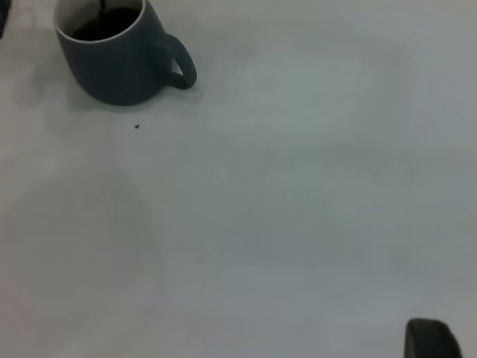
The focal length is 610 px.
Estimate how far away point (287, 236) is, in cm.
46.5
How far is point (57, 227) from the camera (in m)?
0.475
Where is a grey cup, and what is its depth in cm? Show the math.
Location: (123, 69)
Edges: (76, 79), (157, 18)
Size in the image = sqrt((157 - 76)^2 + (79 - 18)^2) = 101 px
Physical size ≈ 8.3 cm
Distance from the camera = focal length * physical size / size in the image = 610 * 8.3 / 101 = 50.1 cm
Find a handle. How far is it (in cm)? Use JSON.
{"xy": [168, 43], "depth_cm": 48.4}
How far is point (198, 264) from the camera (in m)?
0.456
